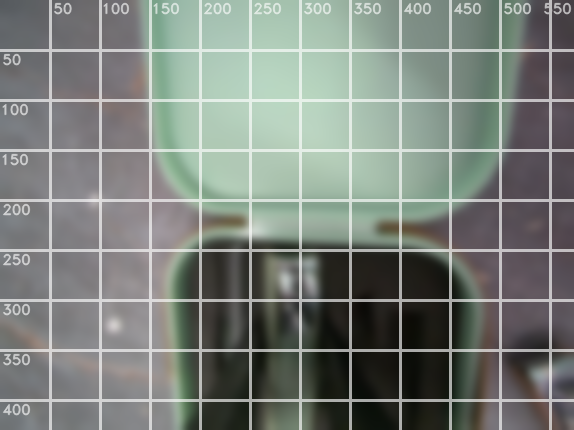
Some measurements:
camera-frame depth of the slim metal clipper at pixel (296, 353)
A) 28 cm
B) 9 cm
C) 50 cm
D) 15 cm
B
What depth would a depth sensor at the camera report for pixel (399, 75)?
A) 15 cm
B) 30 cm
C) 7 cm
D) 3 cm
C
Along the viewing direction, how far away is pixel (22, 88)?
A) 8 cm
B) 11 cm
B
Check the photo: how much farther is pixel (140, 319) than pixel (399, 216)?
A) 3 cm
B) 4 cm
B
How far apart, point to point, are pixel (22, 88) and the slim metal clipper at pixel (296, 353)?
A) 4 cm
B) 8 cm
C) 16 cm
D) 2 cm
C
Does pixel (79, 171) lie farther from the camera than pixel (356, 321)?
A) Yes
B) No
A
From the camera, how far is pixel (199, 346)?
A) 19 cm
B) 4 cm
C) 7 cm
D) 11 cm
D
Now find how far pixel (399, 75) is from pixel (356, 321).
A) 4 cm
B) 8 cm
B
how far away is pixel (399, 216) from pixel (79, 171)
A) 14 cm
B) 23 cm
A
